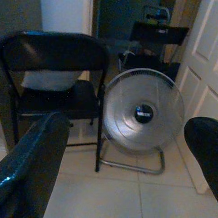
Estimate how far the floor fan at (142, 111) lies from point (89, 109) in the physical scene.
9.6 in

Distance of the floor fan at (142, 111) from the lens?
33.4 in

Find the distance between point (160, 106) and the camera.
33.9 in

Give me the range from the camera to point (0, 112).
33.1 in

Give me the depth of point (3, 122).
34.3 in

quick q: point (89, 109) farther from cam than point (41, 11)? Return a boolean.
false

Tell me how far into the scene point (187, 68) sits, measured from the camera.
45.1 in

